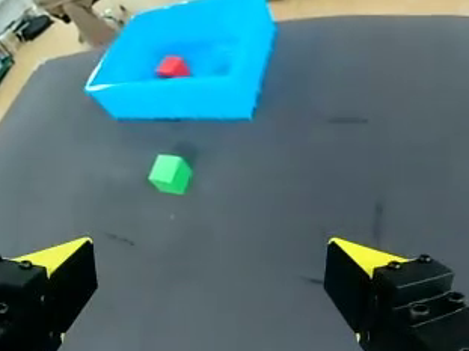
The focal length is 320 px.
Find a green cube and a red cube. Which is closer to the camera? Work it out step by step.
Green cube: at (171, 172), depth: about 32.2 cm
Red cube: at (171, 64), depth: about 42.2 cm
Compare the depths: 32.2 < 42.2
Closer: green cube
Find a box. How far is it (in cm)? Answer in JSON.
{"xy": [186, 100], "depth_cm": 35.7}
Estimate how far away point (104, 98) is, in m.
0.404
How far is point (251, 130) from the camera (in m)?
0.351
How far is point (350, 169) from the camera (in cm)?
27.8
